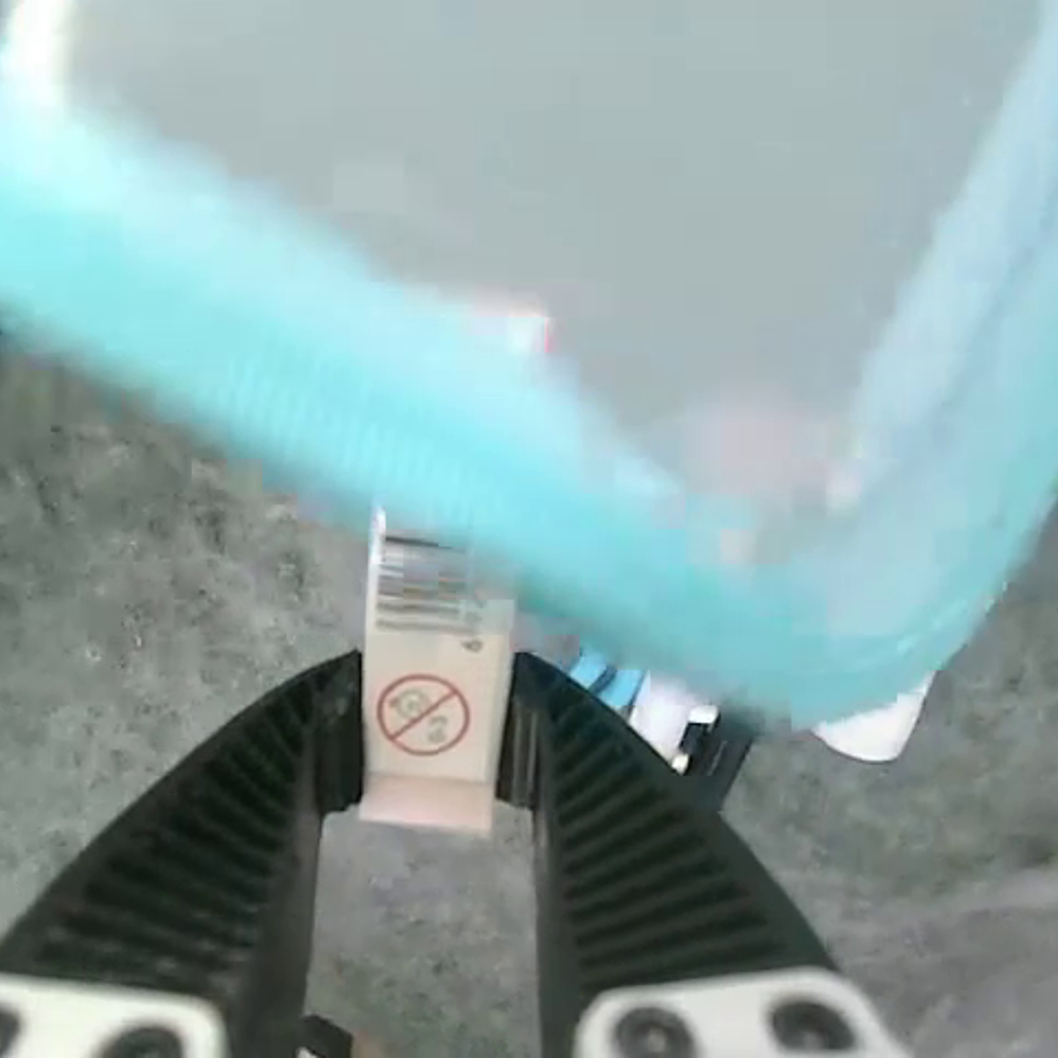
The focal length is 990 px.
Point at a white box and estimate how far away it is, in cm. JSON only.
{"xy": [428, 772], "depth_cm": 12.1}
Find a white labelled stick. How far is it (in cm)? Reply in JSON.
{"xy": [428, 715], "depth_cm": 11.9}
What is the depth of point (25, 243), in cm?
8.8
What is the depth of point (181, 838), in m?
0.092
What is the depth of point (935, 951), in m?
0.241
